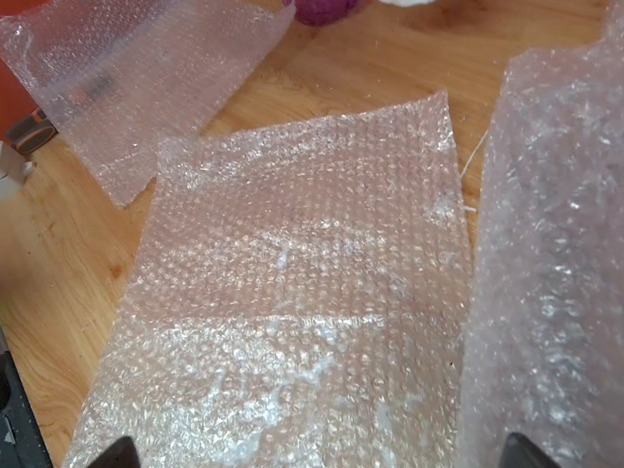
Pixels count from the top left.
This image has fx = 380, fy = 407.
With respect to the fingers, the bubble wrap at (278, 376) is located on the left.
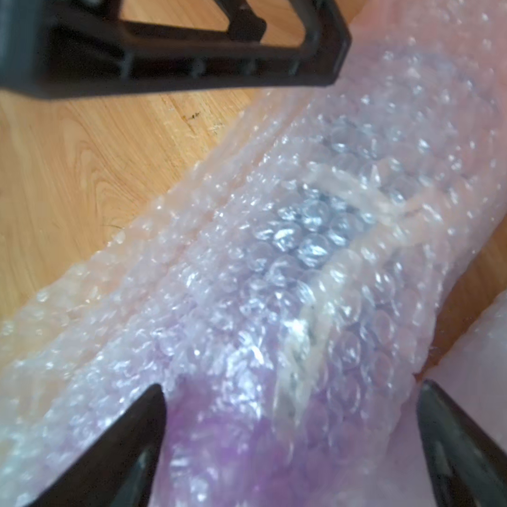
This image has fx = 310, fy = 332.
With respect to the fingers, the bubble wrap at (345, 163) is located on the right.
